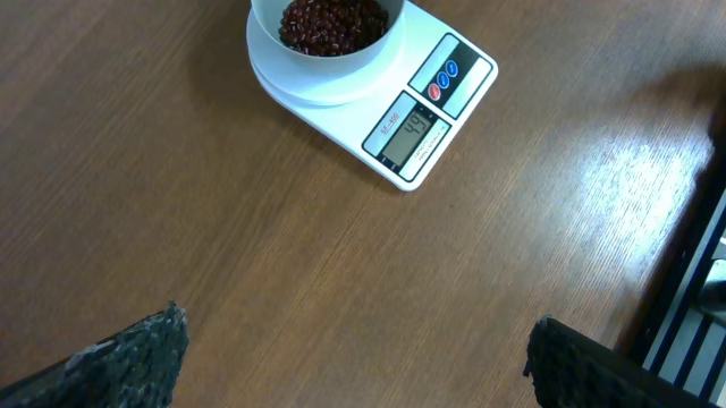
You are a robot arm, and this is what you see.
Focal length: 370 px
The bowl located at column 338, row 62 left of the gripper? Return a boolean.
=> True
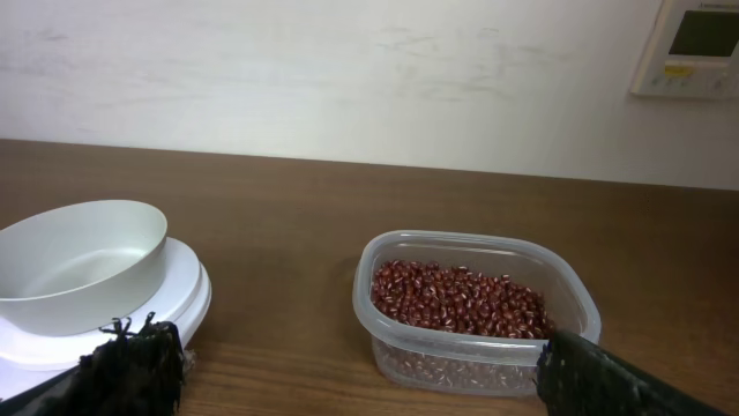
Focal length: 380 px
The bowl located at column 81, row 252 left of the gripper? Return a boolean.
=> True
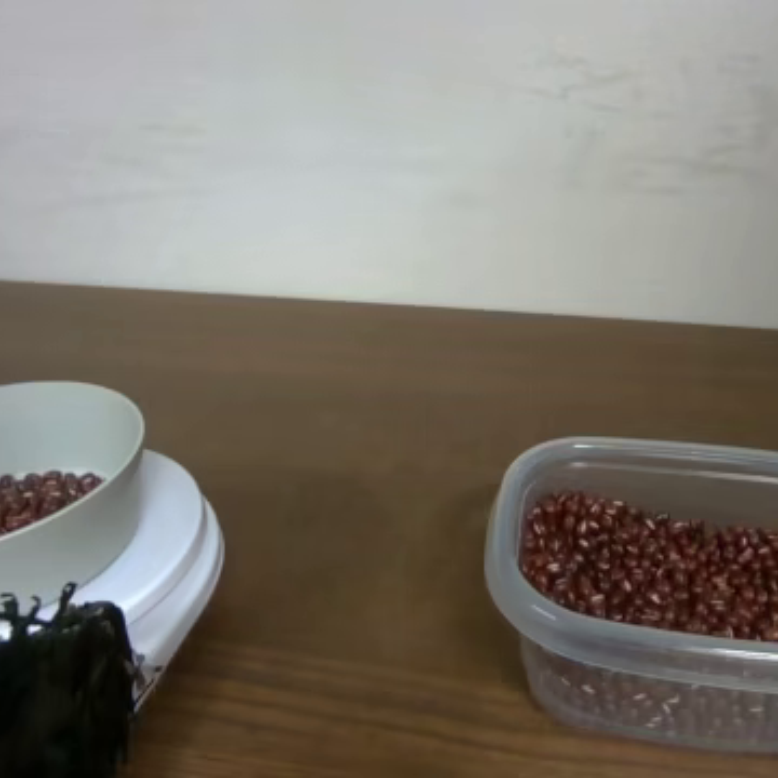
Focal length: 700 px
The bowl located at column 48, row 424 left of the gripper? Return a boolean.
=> True
